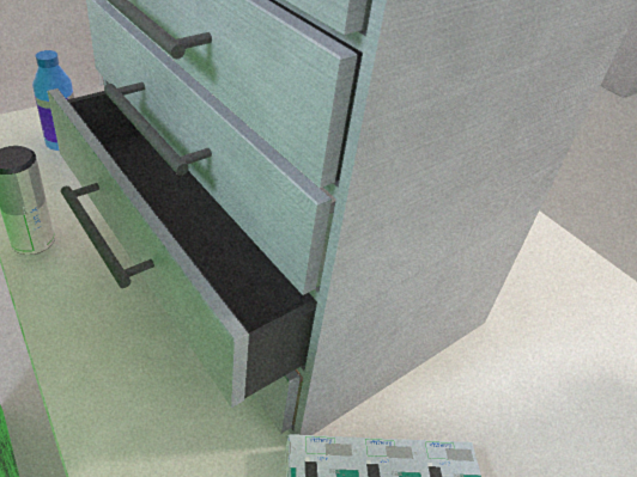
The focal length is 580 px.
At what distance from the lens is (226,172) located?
0.448m

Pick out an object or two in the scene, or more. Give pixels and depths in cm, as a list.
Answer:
- can (22, 199): 62.3 cm

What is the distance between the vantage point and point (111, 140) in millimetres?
686

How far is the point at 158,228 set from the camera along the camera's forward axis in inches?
18.45

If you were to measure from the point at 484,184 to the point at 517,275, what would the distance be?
338 mm

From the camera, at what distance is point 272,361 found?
459mm

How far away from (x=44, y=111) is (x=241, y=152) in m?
0.524

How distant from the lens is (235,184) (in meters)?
0.444

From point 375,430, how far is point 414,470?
63 mm

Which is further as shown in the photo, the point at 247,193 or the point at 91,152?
the point at 91,152

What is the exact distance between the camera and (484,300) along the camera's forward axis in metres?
0.651

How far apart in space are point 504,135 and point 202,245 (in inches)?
11.99

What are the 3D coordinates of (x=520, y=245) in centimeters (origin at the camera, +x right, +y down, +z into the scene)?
(20.4, 0.6, 61.4)

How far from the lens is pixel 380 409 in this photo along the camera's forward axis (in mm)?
604

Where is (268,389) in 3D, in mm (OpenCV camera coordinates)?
(-47, 139, 542)

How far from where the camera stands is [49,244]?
692 mm

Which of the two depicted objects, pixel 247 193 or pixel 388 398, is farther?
pixel 388 398

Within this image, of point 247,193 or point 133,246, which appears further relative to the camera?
point 133,246
